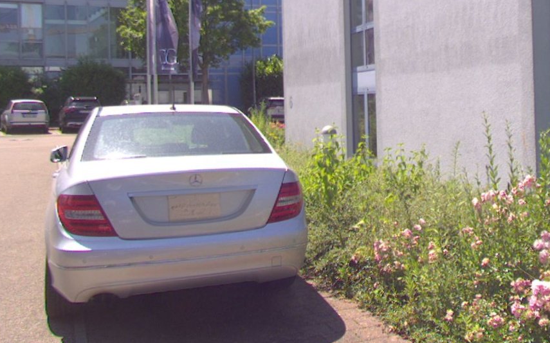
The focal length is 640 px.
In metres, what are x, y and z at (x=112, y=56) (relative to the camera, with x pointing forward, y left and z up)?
(41.95, 10.14, 7.16)

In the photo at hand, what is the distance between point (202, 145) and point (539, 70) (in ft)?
20.4

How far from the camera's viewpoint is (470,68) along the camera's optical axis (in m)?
10.5

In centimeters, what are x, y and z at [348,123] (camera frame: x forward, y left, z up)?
(1629, -189, 119)

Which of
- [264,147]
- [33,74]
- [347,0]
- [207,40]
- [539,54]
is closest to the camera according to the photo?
[264,147]

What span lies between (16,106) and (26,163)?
539 inches

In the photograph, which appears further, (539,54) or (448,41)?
(448,41)

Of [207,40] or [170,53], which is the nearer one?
[170,53]

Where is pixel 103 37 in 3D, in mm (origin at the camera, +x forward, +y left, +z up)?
(41837, 10720, 8334)

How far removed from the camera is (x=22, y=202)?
10415mm

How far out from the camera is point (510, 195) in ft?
31.8

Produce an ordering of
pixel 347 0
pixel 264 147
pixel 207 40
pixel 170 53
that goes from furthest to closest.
pixel 207 40 > pixel 170 53 > pixel 347 0 > pixel 264 147

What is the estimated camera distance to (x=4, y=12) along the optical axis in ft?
126

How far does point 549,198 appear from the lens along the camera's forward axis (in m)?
9.08

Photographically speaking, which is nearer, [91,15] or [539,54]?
[539,54]

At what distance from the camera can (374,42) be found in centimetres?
1414

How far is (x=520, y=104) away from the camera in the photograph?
9.28 metres

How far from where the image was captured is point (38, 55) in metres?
39.3

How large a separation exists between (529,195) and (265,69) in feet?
105

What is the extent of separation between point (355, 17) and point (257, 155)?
1226 cm

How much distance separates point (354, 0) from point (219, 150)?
12.4 metres

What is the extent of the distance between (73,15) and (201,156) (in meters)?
44.0

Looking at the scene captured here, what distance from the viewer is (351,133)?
53.5 feet
